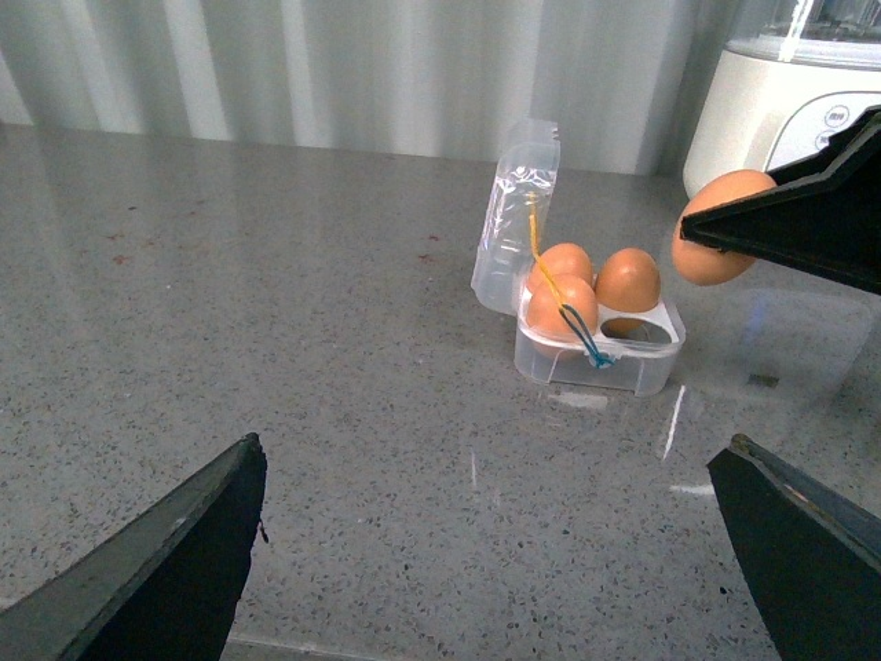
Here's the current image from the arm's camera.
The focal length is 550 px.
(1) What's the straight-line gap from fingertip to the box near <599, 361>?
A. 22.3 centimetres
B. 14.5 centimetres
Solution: A
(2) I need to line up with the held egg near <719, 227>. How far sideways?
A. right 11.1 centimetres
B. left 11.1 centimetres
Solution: A
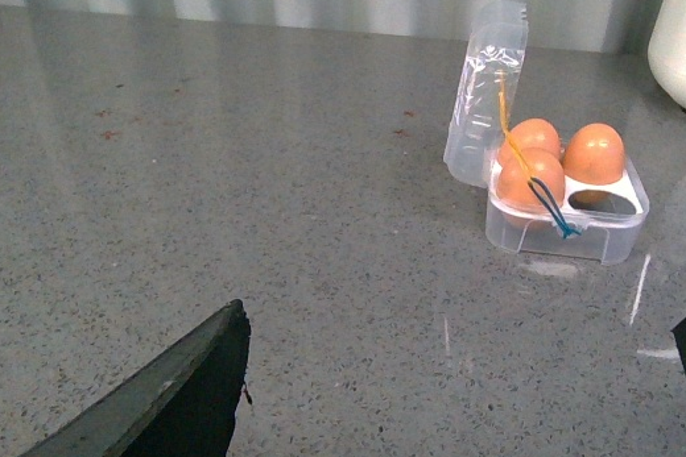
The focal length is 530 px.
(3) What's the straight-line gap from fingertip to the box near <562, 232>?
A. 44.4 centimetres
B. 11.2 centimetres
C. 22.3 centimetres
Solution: C
